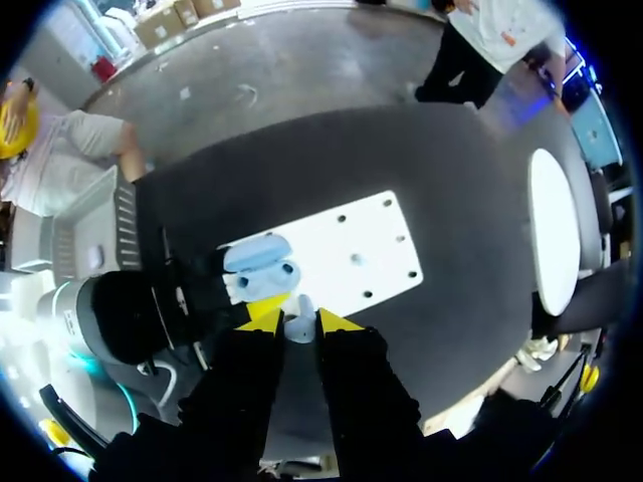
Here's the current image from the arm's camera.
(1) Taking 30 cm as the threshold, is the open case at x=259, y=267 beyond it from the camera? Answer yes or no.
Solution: No.
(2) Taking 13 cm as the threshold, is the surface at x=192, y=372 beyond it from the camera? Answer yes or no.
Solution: Yes.
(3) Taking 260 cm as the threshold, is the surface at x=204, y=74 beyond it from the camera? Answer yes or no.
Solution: No.
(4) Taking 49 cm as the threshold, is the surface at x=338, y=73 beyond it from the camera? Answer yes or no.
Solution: Yes.
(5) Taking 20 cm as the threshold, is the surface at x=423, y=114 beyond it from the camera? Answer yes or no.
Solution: Yes.
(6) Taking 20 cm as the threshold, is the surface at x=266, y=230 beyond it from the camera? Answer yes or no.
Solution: Yes.
